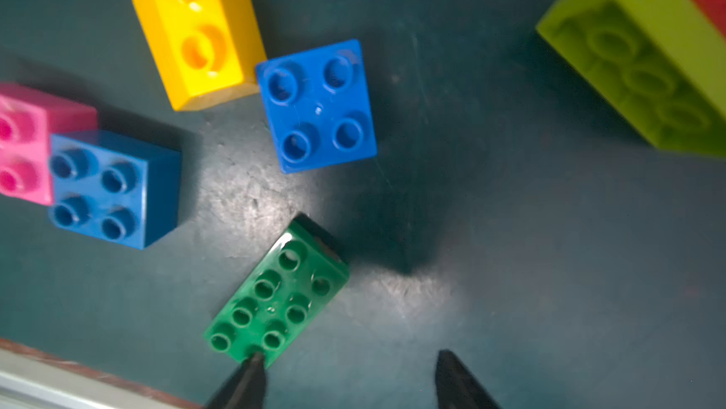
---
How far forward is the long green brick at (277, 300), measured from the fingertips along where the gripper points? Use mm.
24 mm.
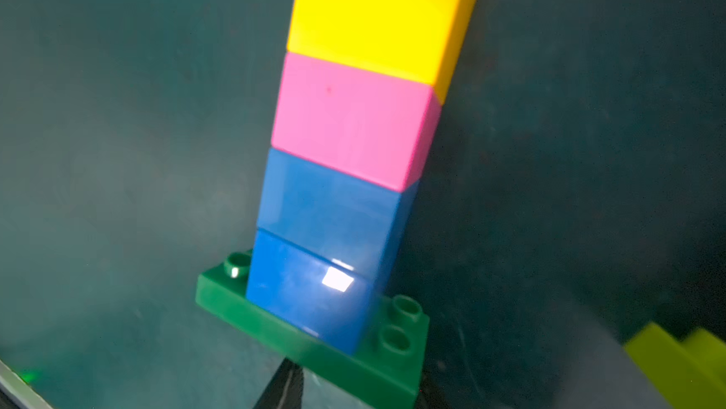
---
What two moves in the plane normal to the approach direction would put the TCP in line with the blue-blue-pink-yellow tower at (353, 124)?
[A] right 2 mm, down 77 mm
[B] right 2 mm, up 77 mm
B
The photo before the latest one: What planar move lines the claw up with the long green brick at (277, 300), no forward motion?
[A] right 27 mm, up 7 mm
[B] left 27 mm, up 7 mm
B
